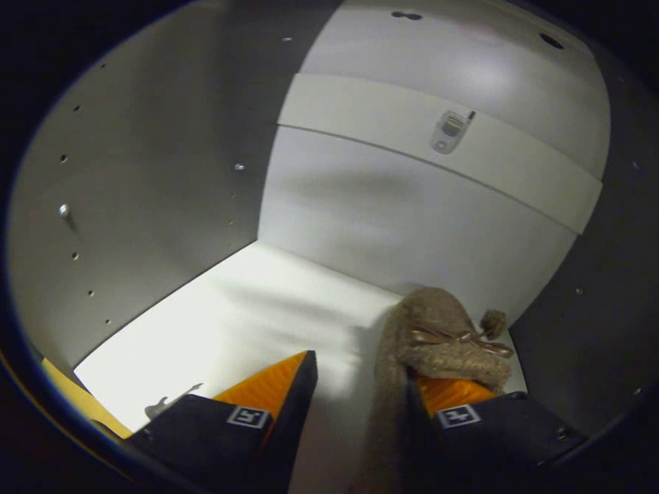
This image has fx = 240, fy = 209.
Query: How distant is the small fitting near (x=449, y=132) from the white shoe cabinet near (x=399, y=220)? [millimeters] Tell me briefly.
Result: Straight line: 106 millimetres.
Query: Work out how far the spot at (x=510, y=181) is from the camera's viewpoint. [millimeters] Tell me briefly.
Result: It's 159 millimetres away.
Query: Please report the distance between the lens and the white shoe cabinet near (x=399, y=220). [millimeters] Tell me briefly.
Result: Estimated at 217 millimetres.
